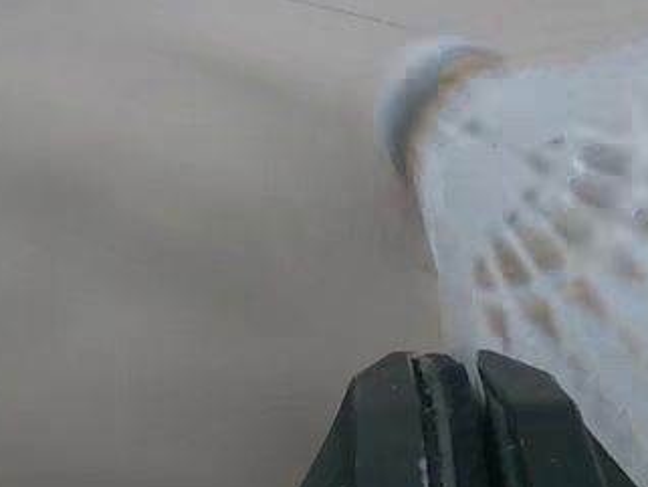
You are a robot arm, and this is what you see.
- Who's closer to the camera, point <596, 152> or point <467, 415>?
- Point <467, 415>
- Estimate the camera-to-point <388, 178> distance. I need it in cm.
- 14 centimeters
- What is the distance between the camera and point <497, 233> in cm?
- 13 centimeters
